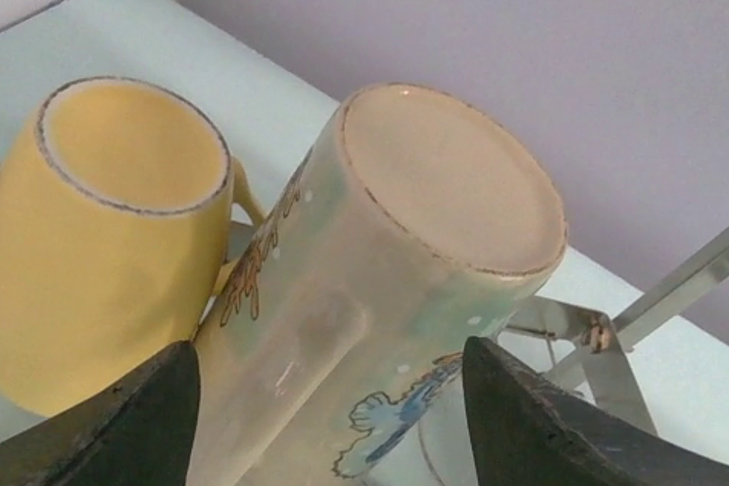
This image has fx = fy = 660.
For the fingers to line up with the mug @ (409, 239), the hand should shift 2 centimeters to the right.
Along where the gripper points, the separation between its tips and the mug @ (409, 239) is 2 centimeters.
